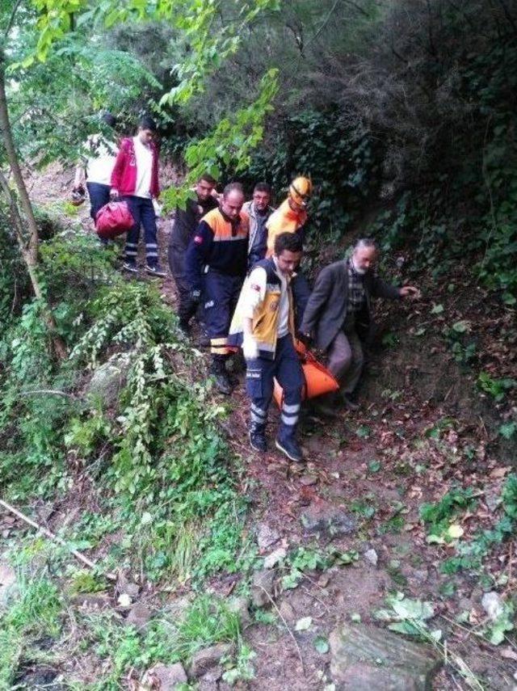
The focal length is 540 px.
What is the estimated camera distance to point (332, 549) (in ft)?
13.8

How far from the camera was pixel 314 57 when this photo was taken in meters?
6.52

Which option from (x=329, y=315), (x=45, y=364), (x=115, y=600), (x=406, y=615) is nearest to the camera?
(x=406, y=615)

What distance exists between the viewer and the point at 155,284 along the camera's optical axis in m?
7.73

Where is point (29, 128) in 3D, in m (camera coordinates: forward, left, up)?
(6.08, 2.58, 2.45)

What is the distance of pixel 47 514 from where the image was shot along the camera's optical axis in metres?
5.47

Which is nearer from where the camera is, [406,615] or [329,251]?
[406,615]

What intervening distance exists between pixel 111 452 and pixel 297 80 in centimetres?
509

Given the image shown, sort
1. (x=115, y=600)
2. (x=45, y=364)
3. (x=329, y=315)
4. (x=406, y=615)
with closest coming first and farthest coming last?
(x=406, y=615) → (x=115, y=600) → (x=329, y=315) → (x=45, y=364)

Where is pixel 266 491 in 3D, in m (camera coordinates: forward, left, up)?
(4.73, -0.07, -1.28)

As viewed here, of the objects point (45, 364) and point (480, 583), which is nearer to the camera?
point (480, 583)

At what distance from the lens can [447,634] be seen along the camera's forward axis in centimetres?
359

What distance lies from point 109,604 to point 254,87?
6722 mm

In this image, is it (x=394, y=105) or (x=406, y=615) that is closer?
(x=406, y=615)

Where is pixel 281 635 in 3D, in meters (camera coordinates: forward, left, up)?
(3.70, -0.16, -1.99)

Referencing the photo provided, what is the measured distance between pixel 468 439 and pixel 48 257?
5229 millimetres

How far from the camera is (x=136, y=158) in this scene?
24.3 feet

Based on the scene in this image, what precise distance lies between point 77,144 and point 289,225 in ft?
8.69

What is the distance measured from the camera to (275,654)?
142 inches

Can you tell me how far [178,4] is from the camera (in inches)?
171

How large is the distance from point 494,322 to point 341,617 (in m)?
3.17

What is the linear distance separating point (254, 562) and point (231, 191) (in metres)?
3.47

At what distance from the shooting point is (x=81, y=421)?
19.4 feet
